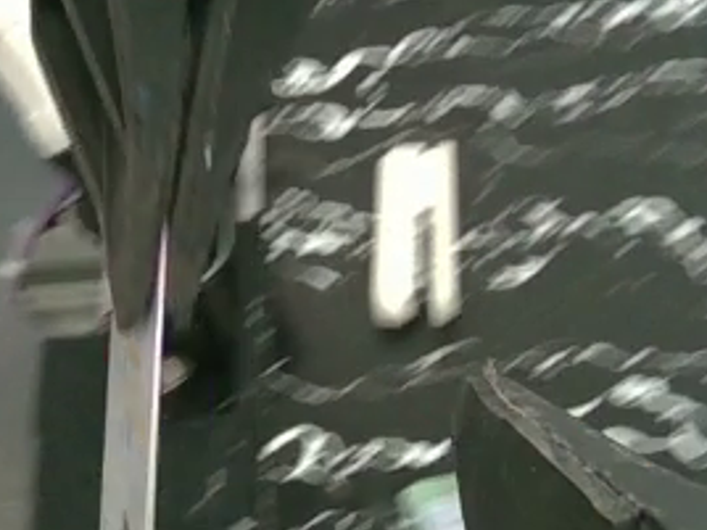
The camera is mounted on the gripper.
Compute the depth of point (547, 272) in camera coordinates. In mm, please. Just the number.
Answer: 630
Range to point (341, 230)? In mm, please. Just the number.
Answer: 658
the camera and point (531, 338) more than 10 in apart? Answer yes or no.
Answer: Yes.
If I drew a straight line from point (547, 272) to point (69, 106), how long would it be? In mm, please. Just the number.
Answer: 422
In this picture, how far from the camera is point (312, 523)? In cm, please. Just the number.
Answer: 56.4
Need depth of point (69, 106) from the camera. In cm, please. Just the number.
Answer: 24.2
